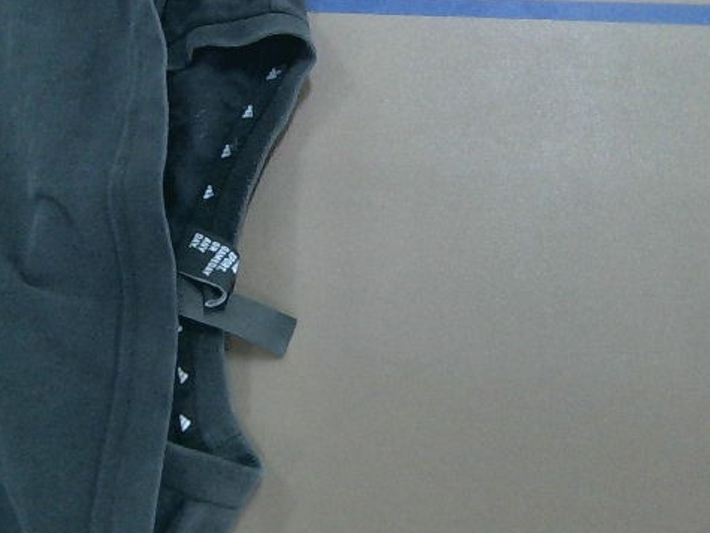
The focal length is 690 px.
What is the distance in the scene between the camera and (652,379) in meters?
0.262

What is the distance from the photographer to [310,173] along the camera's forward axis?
296 millimetres

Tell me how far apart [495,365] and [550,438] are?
0.108 feet

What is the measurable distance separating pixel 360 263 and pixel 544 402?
89 mm

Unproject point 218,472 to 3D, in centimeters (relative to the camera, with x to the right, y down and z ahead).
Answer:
(-5.0, 7.6, 25.7)

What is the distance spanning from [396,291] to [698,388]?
0.388ft

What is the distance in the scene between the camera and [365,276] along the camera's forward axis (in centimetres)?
28.2

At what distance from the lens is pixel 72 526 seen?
24.5 centimetres

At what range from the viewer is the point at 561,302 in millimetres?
273

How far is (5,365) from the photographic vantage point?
0.867 feet

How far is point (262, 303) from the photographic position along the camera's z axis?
0.283m

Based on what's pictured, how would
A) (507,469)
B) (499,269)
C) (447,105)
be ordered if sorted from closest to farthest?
(507,469), (499,269), (447,105)

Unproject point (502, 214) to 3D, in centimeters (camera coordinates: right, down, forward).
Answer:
(6.1, -2.2, 28.5)

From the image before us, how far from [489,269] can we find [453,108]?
0.074 m

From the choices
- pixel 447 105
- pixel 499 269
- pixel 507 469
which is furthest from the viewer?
pixel 447 105

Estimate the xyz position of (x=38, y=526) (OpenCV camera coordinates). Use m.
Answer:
(-0.117, 0.096, 0.254)

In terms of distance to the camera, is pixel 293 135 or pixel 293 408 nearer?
pixel 293 408

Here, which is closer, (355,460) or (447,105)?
(355,460)

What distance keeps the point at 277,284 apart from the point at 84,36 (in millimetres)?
141

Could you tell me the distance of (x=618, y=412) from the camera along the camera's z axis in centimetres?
26.0

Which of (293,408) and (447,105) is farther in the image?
(447,105)

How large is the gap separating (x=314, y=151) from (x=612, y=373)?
15.0 cm

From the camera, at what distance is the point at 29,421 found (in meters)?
0.259
